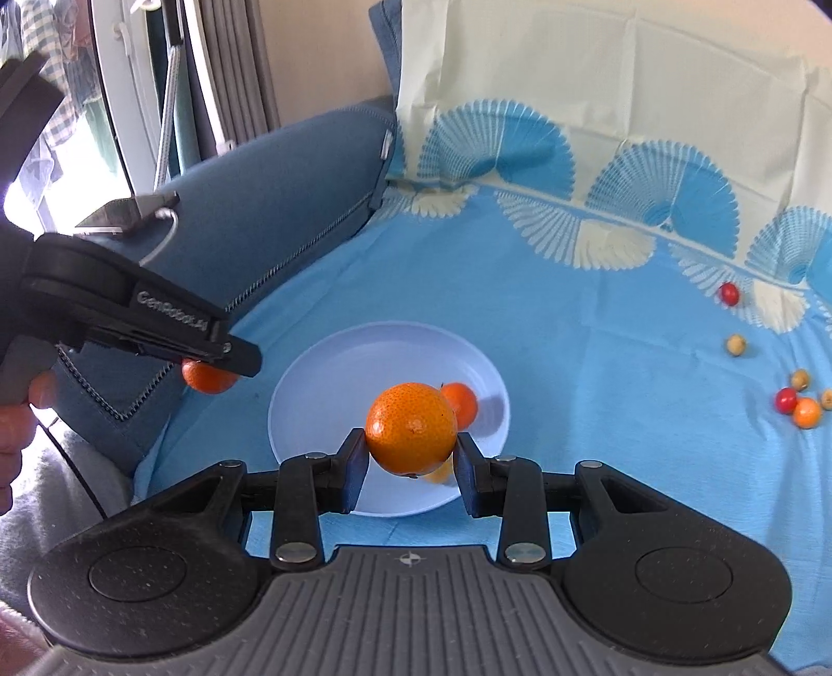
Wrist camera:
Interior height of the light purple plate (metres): 0.019
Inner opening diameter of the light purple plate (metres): 0.183
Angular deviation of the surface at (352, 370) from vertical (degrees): 82
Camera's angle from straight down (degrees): 46
